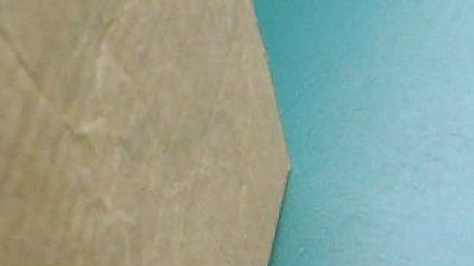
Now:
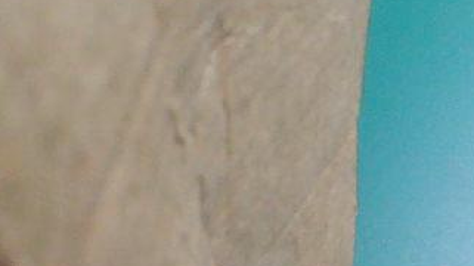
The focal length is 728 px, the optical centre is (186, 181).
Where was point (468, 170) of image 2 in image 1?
out of view
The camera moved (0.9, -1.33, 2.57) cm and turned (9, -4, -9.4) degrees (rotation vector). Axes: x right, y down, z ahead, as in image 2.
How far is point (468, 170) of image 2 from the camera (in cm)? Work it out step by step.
Same point in image 1: out of view, so can't triangulate
Estimated depth ~ 23.3 cm
